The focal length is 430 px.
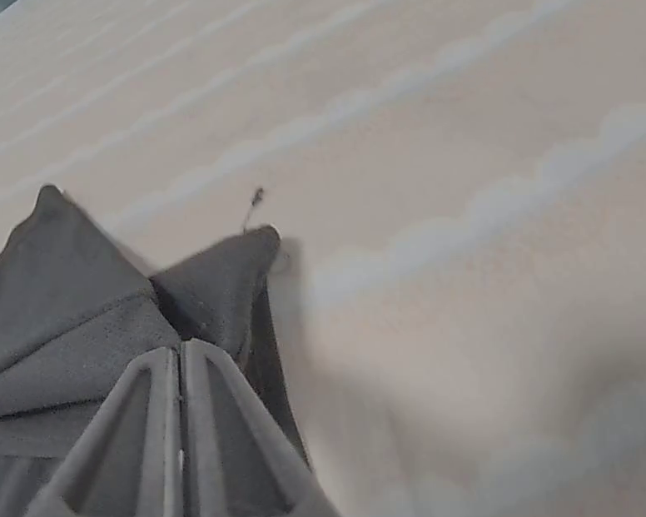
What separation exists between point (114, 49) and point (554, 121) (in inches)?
14.27

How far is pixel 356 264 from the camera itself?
16.0 centimetres

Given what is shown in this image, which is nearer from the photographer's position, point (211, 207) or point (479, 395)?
point (479, 395)

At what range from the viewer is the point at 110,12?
41.4 centimetres

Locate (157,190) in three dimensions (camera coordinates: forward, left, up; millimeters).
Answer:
(212, 84, 33)

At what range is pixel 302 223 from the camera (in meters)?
0.175

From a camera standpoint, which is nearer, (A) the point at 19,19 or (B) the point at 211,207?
(B) the point at 211,207

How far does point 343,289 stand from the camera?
15.7cm

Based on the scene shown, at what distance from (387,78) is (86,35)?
394 mm

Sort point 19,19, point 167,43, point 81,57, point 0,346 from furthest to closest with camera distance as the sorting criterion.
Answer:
point 19,19 > point 81,57 > point 167,43 > point 0,346

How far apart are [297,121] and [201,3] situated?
210mm

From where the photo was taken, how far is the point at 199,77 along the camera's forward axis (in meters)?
0.257

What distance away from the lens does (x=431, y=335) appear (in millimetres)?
140

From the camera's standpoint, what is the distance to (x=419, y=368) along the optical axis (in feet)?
0.449

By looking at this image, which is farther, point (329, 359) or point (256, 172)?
point (256, 172)

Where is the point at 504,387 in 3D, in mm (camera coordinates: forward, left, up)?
(127, -51, -37)

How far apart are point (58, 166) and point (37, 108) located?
0.131 metres

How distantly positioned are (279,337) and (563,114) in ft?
0.437

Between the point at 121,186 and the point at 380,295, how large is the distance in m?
0.155

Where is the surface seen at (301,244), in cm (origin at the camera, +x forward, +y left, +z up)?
(17.0, 0.8, 0.5)

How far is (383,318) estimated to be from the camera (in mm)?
147

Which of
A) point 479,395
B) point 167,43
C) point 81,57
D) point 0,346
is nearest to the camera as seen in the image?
point 479,395

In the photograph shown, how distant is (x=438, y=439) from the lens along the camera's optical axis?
0.411 feet
